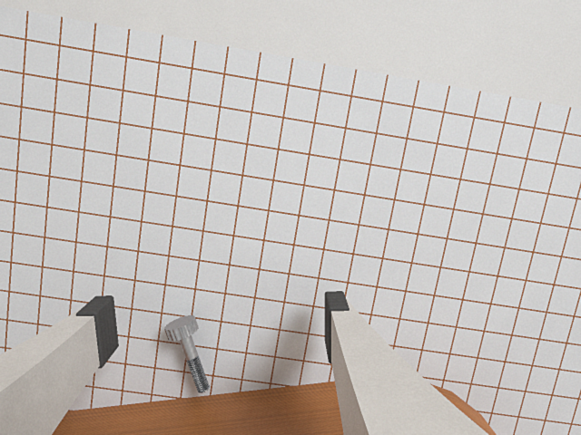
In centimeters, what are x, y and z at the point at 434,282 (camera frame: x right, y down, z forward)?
(5.7, 2.6, 17.5)

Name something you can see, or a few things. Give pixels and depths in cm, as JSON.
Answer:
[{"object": "bolt", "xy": [183, 334], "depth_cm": 16.3}]

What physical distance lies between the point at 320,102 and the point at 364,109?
0.017m

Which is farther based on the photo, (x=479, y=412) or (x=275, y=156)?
(x=479, y=412)

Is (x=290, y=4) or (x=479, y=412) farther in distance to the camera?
(x=479, y=412)

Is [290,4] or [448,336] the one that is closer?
[290,4]

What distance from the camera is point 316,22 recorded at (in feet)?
0.525

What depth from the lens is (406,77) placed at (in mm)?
164

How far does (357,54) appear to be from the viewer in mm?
162

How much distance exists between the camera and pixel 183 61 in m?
0.159

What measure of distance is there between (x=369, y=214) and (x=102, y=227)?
10.2 centimetres

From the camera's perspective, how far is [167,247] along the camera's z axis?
17.0 centimetres

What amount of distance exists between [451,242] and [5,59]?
0.580 feet

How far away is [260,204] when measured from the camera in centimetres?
16.8

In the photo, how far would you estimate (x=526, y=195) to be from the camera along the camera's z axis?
17.1cm

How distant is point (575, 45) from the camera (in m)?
0.164

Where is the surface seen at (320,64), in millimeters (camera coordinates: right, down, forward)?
(11, -55, 160)
